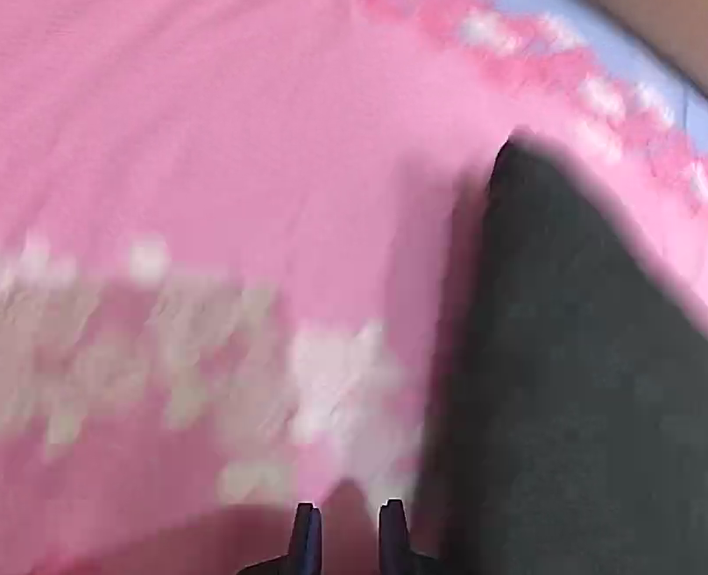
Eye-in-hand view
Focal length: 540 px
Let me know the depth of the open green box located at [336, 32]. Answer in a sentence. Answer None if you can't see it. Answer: None
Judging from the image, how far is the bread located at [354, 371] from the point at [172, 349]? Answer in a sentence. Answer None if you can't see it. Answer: None
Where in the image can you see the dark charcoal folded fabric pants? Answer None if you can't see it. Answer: [600, 413]
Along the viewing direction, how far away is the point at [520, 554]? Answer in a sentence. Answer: From the viewpoint of this photo, the point at [520, 554] is 13.1 centimeters away.
